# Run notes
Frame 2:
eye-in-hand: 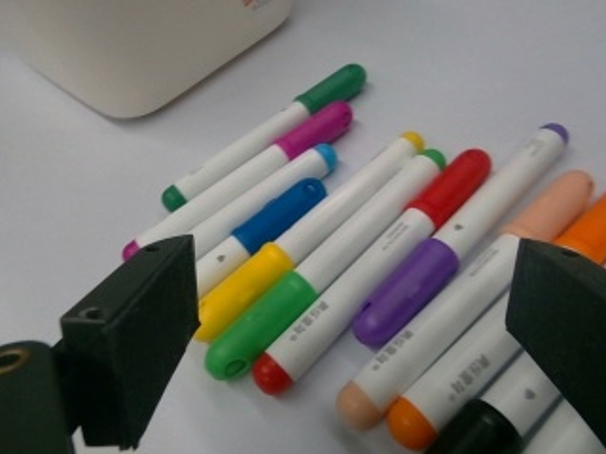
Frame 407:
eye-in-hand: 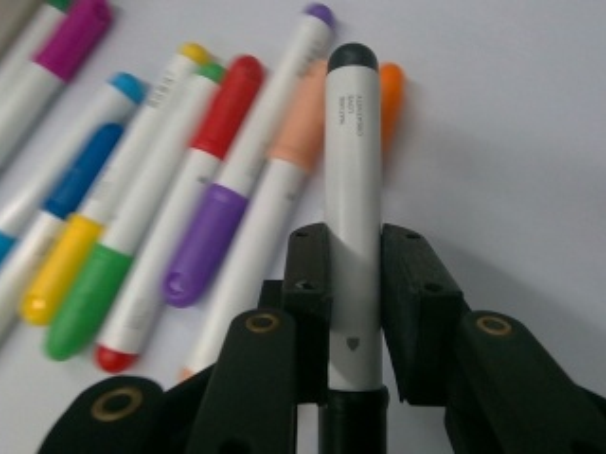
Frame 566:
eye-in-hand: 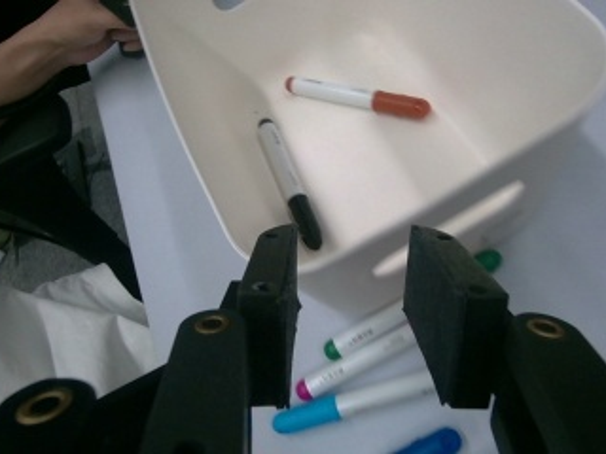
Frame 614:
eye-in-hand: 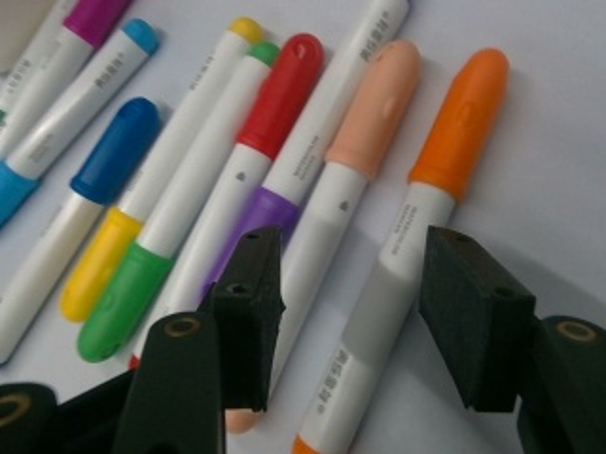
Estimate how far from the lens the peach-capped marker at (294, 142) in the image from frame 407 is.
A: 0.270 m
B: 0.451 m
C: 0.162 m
C: 0.162 m
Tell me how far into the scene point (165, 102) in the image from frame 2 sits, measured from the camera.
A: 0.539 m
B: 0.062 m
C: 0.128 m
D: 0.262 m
D: 0.262 m
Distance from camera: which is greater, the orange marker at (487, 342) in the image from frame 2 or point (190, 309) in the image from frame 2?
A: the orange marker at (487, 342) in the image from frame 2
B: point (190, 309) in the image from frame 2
A: the orange marker at (487, 342) in the image from frame 2
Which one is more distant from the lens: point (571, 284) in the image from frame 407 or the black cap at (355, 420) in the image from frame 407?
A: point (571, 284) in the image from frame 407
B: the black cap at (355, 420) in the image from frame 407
A: point (571, 284) in the image from frame 407
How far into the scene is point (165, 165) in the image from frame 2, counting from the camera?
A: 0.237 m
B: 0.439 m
A: 0.237 m
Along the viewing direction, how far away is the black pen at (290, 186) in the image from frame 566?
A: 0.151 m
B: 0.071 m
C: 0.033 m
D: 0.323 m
D: 0.323 m
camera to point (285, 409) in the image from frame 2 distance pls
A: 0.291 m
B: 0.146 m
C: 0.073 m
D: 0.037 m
B: 0.146 m
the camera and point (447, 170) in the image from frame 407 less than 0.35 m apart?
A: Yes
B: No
A: Yes
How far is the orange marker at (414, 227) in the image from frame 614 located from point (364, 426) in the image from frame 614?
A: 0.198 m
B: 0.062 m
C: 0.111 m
B: 0.062 m
